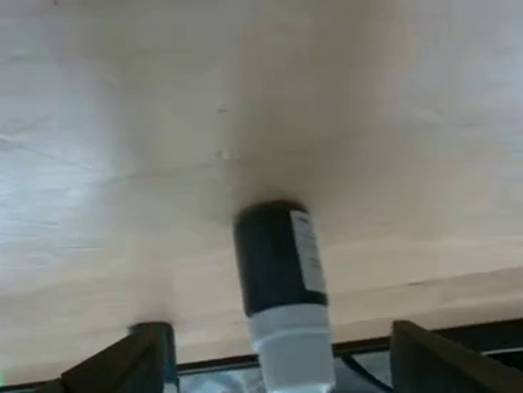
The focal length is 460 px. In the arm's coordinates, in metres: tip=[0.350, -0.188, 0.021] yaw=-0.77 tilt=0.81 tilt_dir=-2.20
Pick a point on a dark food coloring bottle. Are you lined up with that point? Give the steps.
Dark food coloring bottle: pixel (277, 277)
Spot straight below the gripper: (244, 239)
Error right in the image ≈ 0.003 m
Error up in the image ≈ 0.018 m (as if seen from straight overhead; perspective puts the point's pixel below the landing spot)
Image right, in the arm's axes = (cos(yaw), sin(yaw)) = (cos(-0.77), sin(-0.77)) = (0.718, -0.696)
Image up, in the arm's axes = (-sin(yaw), cos(yaw)) = (0.696, 0.718)
Move = error right · image right + error up · image up = 0.003 · (0.718, -0.696) + 0.018 · (0.696, 0.718) = (0.015, 0.011) m
Target = tip + move = (0.350, -0.188) + (0.015, 0.011) = (0.365, -0.177) m
Length of the move = √(0.015² + 0.011²) = 0.019 m
Lined up (within 0.02 m)? 0.019 < 0.02, so yes
